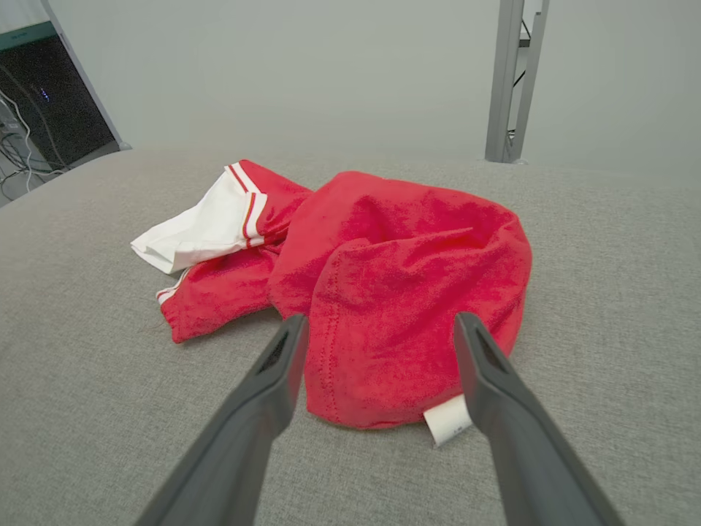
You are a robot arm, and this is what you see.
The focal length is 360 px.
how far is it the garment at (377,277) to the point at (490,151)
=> around 59.2 cm
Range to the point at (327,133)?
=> around 79.5 cm
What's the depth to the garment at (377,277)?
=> around 19.6 cm
